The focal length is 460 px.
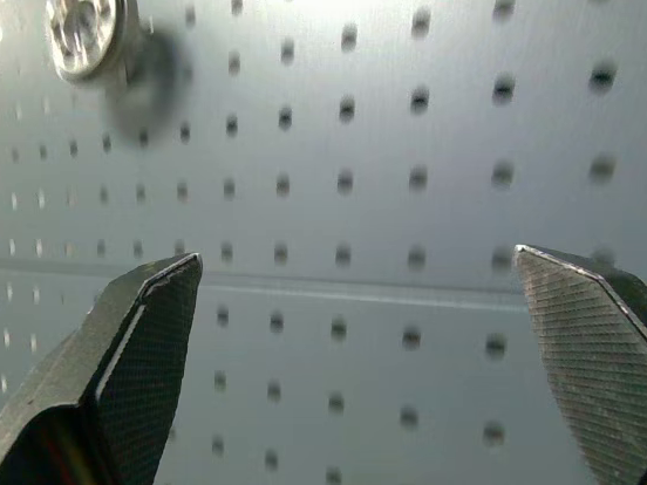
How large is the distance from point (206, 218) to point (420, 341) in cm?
9.5

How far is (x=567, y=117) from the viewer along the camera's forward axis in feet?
0.429

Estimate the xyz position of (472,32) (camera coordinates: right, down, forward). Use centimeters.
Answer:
(4.6, -6.4, 14.1)

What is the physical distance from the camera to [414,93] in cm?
14.8

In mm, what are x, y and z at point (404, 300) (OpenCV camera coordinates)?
(26, 19, 149)

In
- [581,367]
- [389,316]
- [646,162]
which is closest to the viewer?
[581,367]

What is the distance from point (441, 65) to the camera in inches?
5.69

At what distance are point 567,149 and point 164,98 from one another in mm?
153

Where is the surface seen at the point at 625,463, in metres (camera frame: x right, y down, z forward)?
(0.045, 0.033, 0.069)

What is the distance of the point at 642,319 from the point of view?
0.068m

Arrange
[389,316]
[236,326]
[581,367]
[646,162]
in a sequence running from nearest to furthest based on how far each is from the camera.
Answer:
[581,367], [646,162], [389,316], [236,326]

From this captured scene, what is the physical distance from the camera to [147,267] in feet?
0.296

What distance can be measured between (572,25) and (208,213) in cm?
13.8

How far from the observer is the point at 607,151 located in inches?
4.99

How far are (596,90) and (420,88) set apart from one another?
49 millimetres

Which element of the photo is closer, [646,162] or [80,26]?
[646,162]

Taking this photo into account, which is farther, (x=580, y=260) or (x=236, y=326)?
(x=236, y=326)

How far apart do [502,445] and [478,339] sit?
0.102 feet

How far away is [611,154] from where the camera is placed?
0.415ft

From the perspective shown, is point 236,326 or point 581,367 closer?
point 581,367

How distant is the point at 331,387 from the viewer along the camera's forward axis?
160 mm

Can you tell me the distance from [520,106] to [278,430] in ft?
0.445

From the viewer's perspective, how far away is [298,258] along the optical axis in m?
0.167
